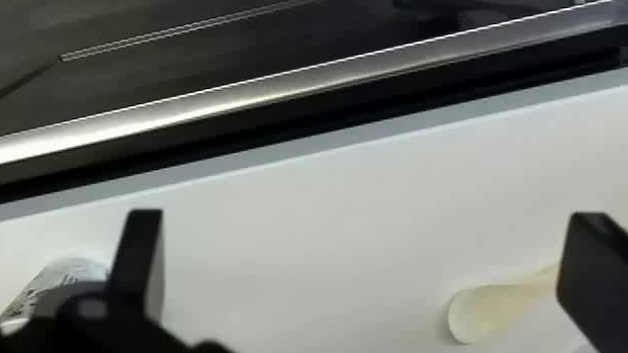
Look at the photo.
Seen from the camera, which is farther off, point [72, 193] or point [157, 270]?
point [72, 193]
checking depth order, point [78, 12] or point [105, 217] nearer the camera?
point [105, 217]
Depth to point [334, 188], please.
44.0 cm
In this picture, how far from the camera is point [223, 276]?
44.9 cm
Distance between point [334, 188] and point [157, 270] please
30.0 cm
Say whether point [534, 227] is located less than 110 cm from the camera that shot this. Write 1 for yes and 0 for no.
1
